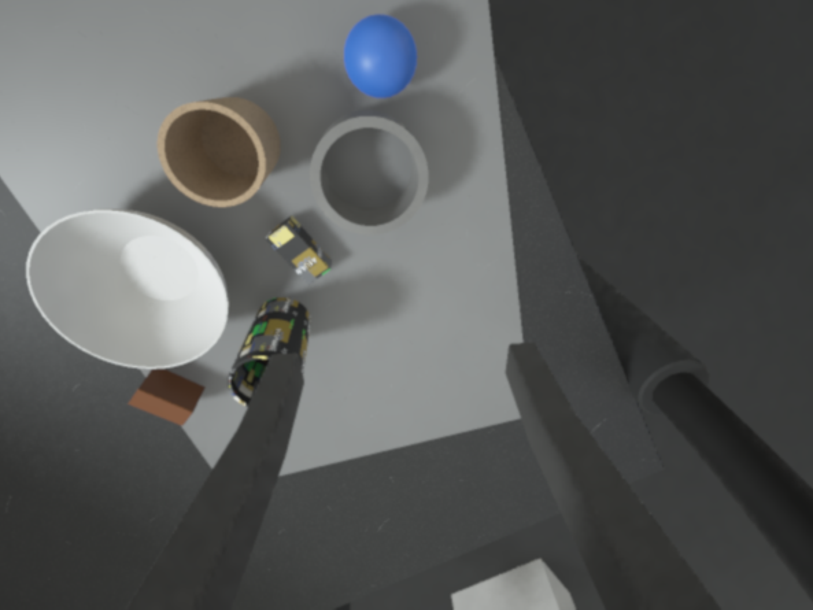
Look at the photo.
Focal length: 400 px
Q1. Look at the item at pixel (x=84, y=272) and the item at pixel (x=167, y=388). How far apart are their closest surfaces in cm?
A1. 4.6

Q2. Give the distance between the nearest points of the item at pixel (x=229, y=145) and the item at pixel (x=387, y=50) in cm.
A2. 7.1

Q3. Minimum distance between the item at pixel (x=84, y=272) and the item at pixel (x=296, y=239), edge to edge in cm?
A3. 4.4

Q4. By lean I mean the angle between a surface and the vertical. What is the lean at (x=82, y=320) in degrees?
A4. 30

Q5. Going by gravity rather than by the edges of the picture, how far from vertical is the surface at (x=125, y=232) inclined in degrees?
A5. 50

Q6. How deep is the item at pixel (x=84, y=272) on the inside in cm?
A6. 5.2

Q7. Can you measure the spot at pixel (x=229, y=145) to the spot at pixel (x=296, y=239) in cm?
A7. 9.2

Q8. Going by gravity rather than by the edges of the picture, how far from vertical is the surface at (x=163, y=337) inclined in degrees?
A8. 39

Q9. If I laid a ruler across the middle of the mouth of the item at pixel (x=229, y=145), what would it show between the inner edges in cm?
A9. 6.0

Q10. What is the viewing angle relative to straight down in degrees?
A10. 32

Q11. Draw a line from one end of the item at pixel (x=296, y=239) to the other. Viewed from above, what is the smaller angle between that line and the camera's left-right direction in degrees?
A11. 55

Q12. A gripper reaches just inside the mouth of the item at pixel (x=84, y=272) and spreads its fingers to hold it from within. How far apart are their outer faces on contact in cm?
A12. 14.6

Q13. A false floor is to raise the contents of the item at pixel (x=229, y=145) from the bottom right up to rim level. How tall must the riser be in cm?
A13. 6.6

